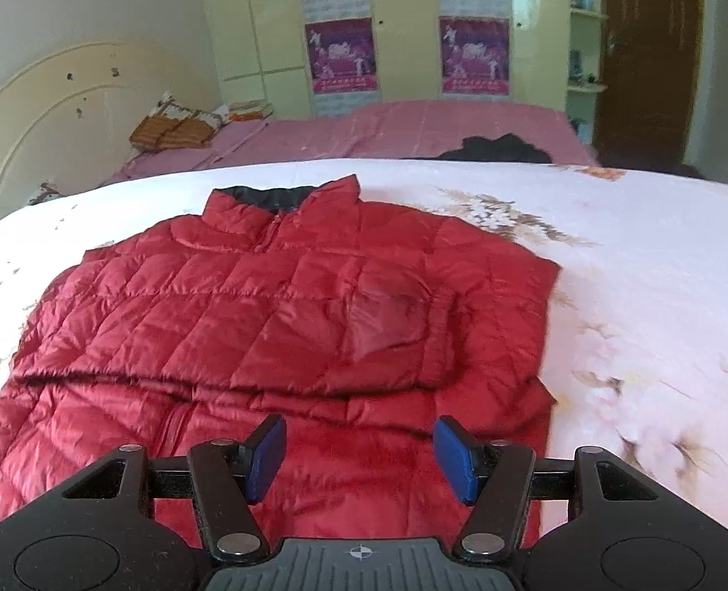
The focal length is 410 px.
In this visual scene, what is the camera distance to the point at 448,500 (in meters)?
0.18

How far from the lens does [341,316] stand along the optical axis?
0.29m

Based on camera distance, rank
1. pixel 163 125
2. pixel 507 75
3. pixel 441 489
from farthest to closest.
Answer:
pixel 507 75 → pixel 163 125 → pixel 441 489

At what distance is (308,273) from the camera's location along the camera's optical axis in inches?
12.74

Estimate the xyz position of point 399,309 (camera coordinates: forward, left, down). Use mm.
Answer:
(284, -25, 10)

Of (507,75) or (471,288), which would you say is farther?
(507,75)

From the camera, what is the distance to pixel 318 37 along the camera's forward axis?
2019mm

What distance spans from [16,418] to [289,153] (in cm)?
140.7

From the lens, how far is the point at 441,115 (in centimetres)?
157.6

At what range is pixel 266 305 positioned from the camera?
29.9 cm

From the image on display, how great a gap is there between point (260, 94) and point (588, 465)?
103.69 inches

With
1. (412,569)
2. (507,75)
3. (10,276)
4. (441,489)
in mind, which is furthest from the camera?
(507,75)

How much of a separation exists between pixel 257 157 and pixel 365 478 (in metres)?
1.53

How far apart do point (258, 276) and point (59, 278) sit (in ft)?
0.85

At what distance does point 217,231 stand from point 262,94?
7.364ft

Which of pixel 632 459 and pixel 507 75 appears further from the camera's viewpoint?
pixel 507 75

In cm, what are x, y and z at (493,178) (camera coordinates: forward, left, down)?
(51.6, -17.0, -15.7)

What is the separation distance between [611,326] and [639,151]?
3.02 m

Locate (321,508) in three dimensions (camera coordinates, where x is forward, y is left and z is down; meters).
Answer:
(0.186, 0.021, 0.106)

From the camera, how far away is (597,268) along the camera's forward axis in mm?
353

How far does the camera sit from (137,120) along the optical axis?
1557 mm

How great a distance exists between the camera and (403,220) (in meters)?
0.41

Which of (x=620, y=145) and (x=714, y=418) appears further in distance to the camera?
(x=620, y=145)
